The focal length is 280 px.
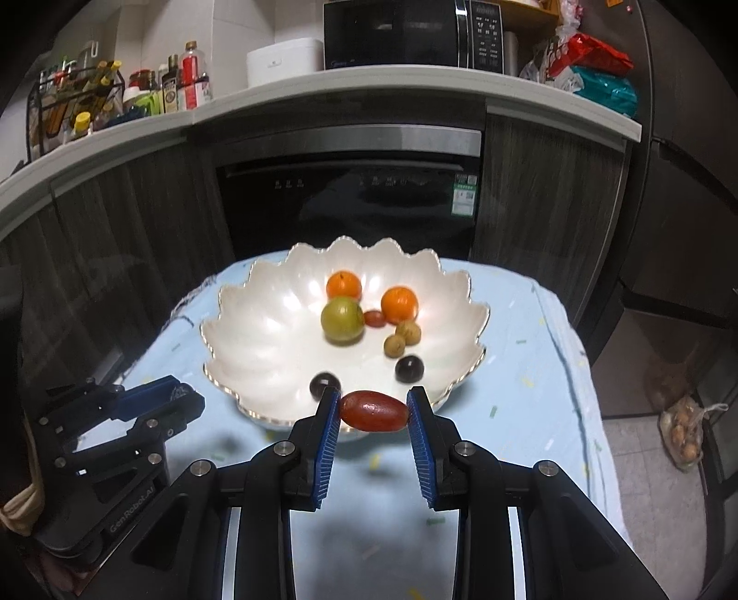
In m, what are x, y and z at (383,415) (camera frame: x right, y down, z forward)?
(0.004, 0.039, 0.111)

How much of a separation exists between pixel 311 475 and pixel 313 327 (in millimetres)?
275

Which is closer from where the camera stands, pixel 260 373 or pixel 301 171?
pixel 260 373

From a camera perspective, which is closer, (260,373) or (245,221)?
(260,373)

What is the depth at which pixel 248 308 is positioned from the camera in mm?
314

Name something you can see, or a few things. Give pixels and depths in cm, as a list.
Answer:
- scalloped white bowl (258, 333): 31.2 cm
- red grape tomato (374, 411): 11.1 cm
- small red tomato (374, 319): 32.5 cm

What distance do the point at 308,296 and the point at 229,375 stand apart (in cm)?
16.6

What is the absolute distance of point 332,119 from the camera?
1.426 feet

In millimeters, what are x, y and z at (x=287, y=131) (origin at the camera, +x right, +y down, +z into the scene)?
(-174, -379, 460)

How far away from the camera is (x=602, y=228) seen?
438 millimetres

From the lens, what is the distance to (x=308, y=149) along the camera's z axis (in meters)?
0.480

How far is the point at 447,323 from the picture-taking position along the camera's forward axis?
0.993 feet

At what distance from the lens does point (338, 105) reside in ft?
1.355

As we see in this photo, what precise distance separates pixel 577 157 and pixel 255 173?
67.2 cm

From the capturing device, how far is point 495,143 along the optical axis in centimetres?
40.8

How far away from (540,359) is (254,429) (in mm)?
311

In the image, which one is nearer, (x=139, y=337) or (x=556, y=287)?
(x=139, y=337)

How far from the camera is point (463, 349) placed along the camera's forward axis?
0.252 metres
